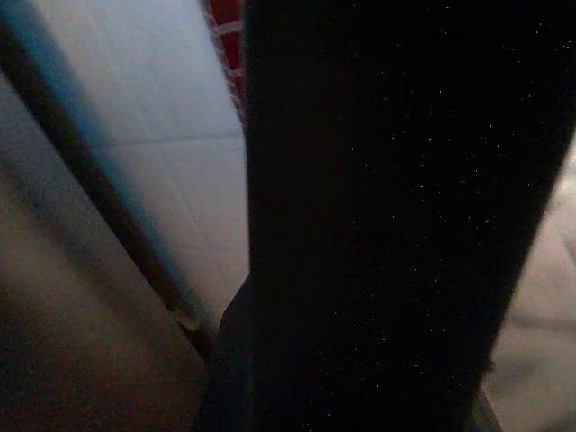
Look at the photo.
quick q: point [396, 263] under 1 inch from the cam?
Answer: No.
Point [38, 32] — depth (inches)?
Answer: 19.0 inches.
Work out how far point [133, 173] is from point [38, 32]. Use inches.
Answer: 8.8 inches.
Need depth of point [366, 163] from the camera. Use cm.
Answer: 6.3 centimeters.
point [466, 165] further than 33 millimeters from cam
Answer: Yes.
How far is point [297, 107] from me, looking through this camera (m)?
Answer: 0.065 meters.
